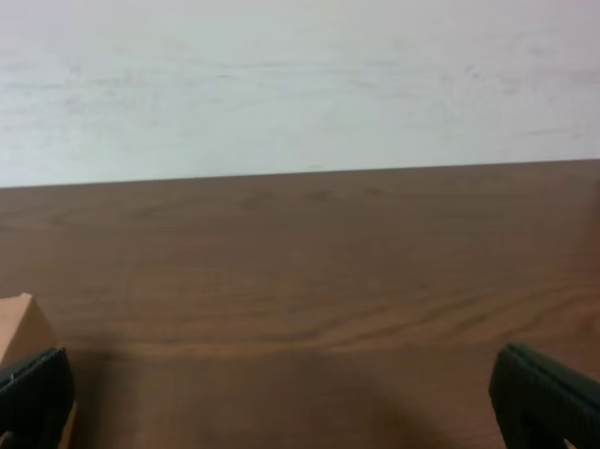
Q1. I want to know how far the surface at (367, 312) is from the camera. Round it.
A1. 37 cm.

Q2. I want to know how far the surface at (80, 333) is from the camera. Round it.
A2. 34 cm.

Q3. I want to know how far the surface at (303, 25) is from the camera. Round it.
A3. 53 cm.

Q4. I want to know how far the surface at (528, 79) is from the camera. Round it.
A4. 61 cm.

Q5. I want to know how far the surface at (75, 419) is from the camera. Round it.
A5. 27 cm.

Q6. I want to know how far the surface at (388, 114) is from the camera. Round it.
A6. 60 cm.

